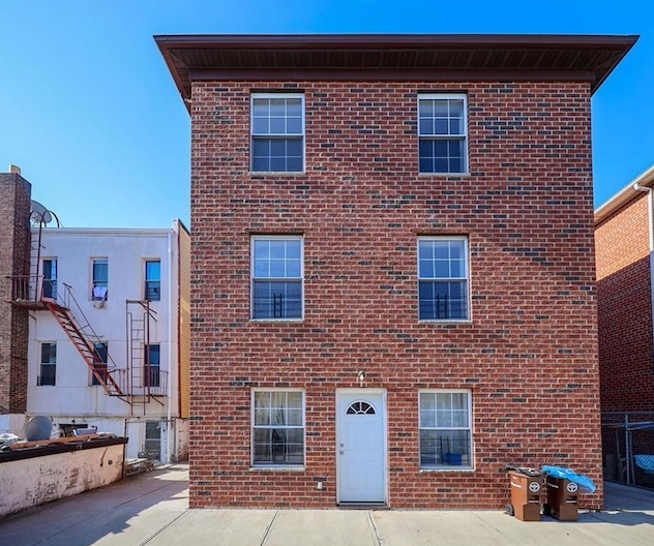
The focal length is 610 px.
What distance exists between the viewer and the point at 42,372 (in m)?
19.7

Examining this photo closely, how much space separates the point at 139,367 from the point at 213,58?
1124 cm

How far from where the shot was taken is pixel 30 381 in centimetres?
1955

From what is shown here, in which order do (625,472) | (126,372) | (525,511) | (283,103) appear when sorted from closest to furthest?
(525,511) → (283,103) → (625,472) → (126,372)

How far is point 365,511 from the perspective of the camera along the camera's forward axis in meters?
10.8

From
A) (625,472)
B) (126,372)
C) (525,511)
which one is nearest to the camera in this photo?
(525,511)

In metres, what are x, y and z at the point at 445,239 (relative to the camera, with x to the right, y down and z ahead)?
(2.31, -0.66, 11.80)

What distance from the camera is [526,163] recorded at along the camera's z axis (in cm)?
1181

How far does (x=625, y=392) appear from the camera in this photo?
641 inches

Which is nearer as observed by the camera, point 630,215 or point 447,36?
point 447,36

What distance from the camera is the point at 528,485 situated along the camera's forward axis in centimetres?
1012

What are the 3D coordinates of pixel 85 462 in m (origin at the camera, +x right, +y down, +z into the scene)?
(-5.45, 4.28, 13.67)

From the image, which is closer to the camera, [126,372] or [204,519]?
[204,519]

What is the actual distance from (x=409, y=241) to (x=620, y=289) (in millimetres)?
8679

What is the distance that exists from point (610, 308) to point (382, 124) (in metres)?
9.97

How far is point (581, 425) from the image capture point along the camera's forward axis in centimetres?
1121

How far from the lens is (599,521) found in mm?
10222

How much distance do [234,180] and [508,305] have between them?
228 inches

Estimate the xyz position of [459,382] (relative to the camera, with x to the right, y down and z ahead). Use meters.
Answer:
(2.48, 2.03, 11.29)

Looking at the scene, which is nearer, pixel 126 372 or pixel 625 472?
pixel 625 472

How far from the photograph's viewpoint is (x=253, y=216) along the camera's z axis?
1174cm

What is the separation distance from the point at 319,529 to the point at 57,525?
4.35 metres

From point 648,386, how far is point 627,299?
2.57 metres
